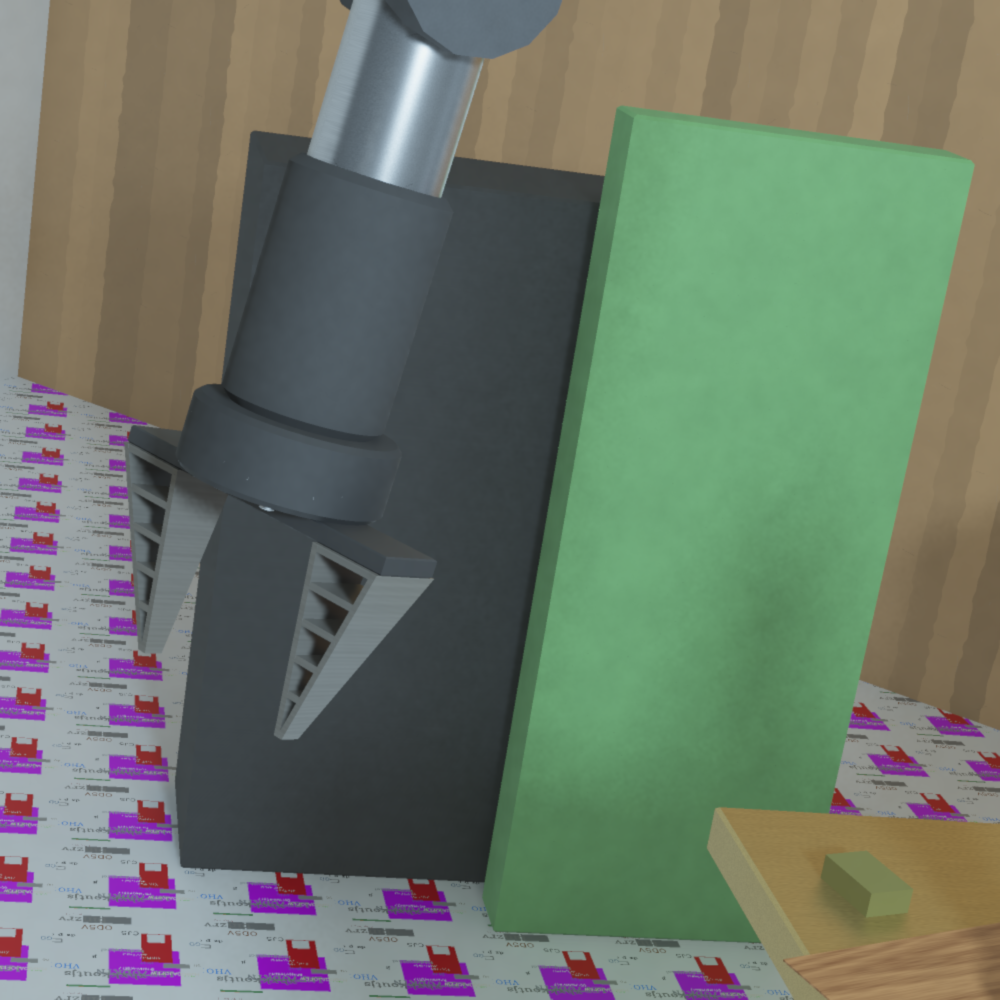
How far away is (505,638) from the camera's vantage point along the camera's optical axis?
256.7cm

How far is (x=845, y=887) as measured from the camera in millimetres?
1049

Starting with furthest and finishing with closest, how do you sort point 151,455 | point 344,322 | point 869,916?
point 869,916 → point 151,455 → point 344,322

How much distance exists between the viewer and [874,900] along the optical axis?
1032 mm

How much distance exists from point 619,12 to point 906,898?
9.311ft

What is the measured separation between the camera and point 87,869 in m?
2.55

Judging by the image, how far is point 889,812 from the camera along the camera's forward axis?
10.160 feet

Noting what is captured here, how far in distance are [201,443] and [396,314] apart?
7.0 cm

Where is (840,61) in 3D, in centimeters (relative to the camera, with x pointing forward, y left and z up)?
(344.6, -58.5, 75.3)

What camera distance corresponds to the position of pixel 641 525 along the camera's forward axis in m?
2.41

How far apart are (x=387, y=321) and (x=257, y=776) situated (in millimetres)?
2027

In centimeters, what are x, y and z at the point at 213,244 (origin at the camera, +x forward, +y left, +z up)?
(427.5, 61.1, 54.4)

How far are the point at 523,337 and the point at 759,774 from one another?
0.63 metres

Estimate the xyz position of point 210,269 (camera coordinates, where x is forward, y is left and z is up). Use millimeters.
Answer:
(4291, 619, 493)

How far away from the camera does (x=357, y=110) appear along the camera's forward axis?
1.935 feet

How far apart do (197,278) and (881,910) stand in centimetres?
345.6

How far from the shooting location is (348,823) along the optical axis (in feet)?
8.57

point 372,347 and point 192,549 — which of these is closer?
point 372,347

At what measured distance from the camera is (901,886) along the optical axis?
3.419 ft

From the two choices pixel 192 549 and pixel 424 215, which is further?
pixel 192 549

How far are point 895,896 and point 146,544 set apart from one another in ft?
1.74

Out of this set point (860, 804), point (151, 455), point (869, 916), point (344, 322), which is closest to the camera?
point (344, 322)
